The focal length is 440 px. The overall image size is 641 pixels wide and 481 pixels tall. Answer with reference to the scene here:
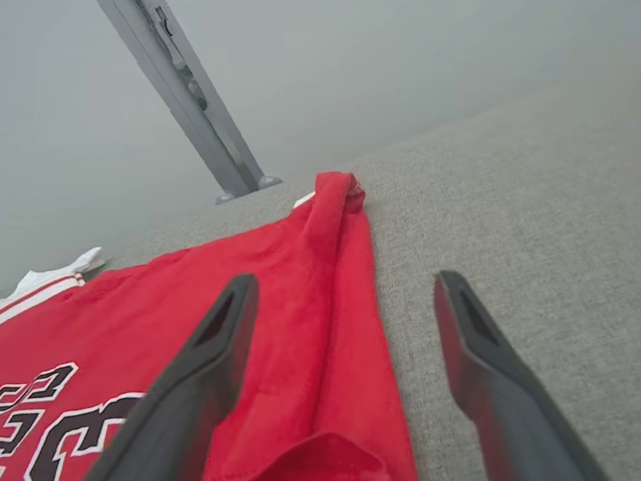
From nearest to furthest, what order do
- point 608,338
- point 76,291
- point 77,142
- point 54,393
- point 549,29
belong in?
point 608,338, point 54,393, point 76,291, point 549,29, point 77,142

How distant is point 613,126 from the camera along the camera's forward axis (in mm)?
255

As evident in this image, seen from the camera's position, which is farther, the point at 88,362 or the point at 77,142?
the point at 77,142

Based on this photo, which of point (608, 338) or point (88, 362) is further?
point (88, 362)

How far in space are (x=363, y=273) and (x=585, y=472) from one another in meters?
0.16

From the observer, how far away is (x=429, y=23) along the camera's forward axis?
54.1 centimetres

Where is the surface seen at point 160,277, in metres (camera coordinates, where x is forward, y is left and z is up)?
(0.306, 0.110, -0.026)

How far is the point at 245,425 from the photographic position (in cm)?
17.8

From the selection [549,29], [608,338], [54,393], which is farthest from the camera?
[549,29]

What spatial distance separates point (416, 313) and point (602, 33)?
0.54 m

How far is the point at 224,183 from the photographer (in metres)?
0.70

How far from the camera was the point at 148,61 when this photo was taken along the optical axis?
58.8 centimetres

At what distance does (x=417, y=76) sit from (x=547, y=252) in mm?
445

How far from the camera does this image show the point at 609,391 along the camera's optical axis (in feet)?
0.47

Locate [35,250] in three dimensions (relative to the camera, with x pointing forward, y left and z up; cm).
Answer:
(80.3, 51.2, -1.9)

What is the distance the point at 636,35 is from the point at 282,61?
1.475 feet

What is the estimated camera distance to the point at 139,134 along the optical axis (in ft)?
2.14

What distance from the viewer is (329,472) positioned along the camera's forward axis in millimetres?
138

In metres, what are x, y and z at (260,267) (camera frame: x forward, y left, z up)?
(0.267, 0.036, -0.017)

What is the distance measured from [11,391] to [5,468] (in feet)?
0.20

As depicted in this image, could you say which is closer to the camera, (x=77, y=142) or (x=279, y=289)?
(x=279, y=289)

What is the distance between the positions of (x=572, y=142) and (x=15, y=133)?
72.6cm

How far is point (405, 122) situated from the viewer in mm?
624
